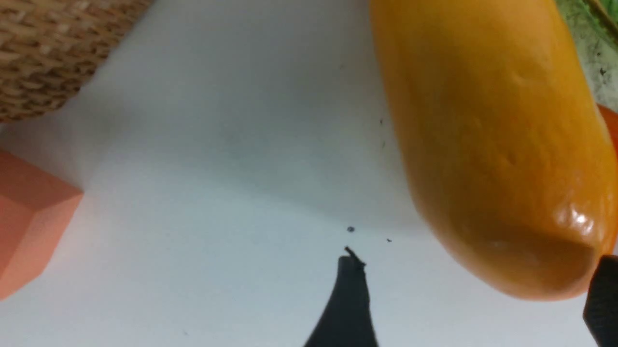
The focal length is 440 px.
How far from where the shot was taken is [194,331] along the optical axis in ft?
0.544

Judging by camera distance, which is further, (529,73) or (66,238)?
(66,238)

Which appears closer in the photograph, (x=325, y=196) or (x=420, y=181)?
(x=420, y=181)

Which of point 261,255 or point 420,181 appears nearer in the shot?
point 420,181

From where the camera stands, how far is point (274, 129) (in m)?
0.158

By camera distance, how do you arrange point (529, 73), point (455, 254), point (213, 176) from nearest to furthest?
point (529, 73) < point (455, 254) < point (213, 176)

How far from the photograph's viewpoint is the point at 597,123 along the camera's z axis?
0.113 meters

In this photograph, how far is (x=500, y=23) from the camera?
0.342 ft

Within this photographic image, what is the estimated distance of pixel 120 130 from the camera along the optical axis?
0.152 metres

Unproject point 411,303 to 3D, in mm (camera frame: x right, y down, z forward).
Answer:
(40, 50, 176)

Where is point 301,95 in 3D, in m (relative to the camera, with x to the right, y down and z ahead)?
(-0.004, -0.030, 0.158)

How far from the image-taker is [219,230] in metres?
0.161

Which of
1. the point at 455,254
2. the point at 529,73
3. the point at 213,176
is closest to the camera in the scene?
the point at 529,73

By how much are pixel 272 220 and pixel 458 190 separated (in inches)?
2.87

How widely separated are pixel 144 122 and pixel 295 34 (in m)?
0.062

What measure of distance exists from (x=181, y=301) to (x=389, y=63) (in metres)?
0.113

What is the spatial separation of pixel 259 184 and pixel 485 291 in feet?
0.336

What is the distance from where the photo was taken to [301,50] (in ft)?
0.512

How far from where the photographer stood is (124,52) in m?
0.150

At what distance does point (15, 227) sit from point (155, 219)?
44mm

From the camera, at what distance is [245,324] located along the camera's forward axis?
168 mm

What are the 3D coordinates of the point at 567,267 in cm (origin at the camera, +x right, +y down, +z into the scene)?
(6.6, 2.3, 11.4)

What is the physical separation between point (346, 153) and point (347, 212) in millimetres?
23
